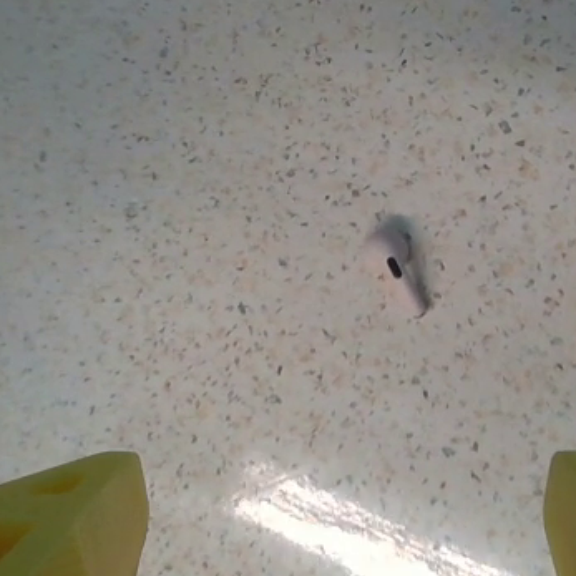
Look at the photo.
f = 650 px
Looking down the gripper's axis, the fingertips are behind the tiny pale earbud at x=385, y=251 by 13.2 cm.
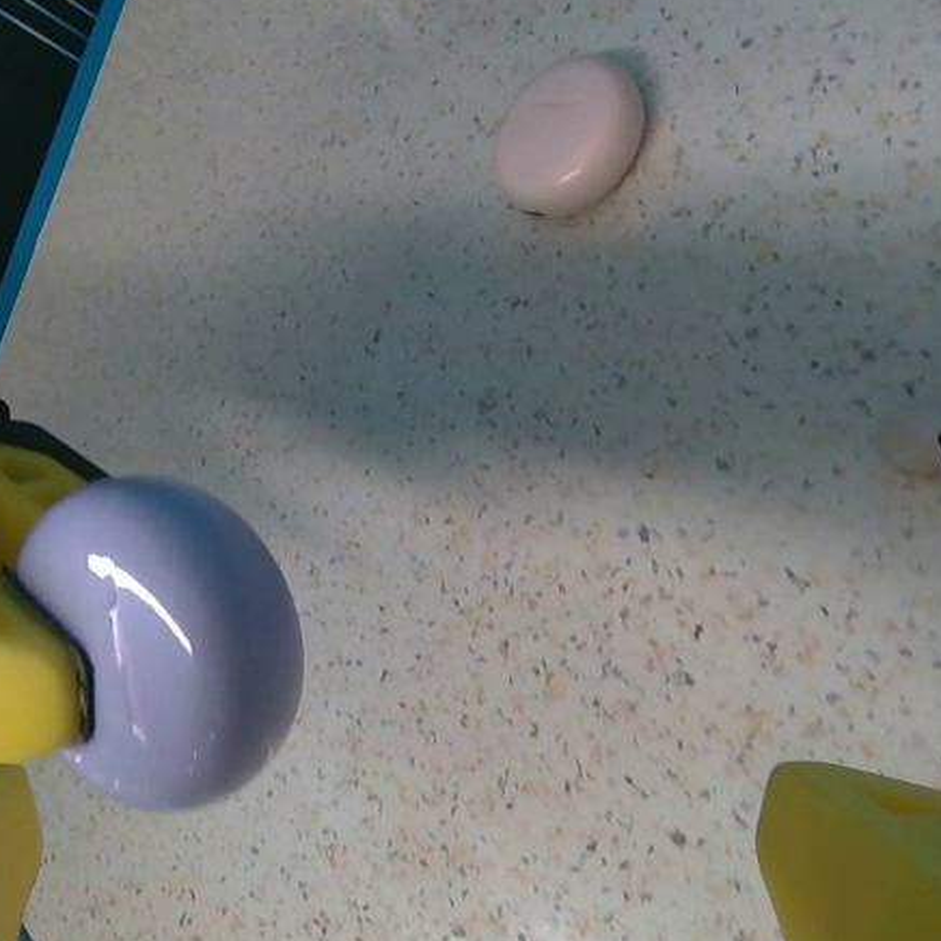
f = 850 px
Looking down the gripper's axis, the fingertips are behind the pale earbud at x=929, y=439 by 8.9 cm.
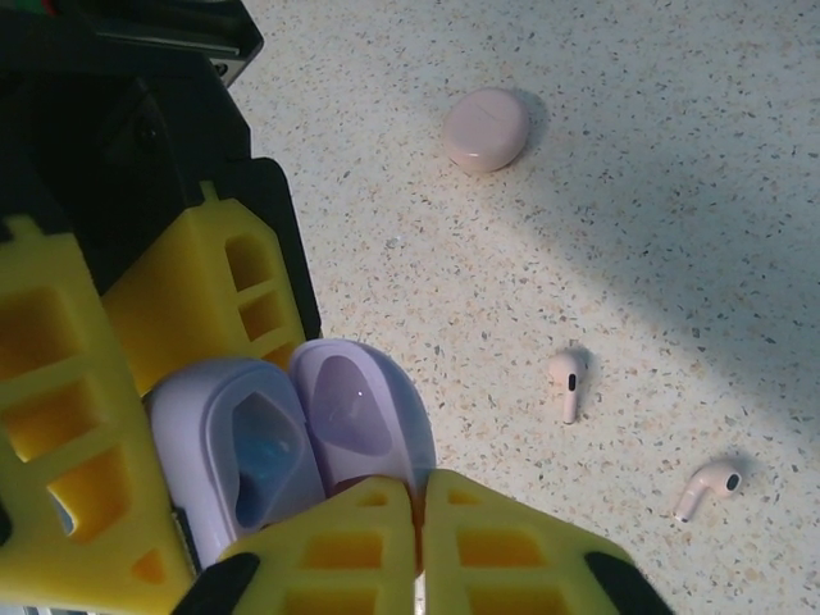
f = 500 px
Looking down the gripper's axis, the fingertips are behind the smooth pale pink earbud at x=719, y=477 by 8.0 cm.
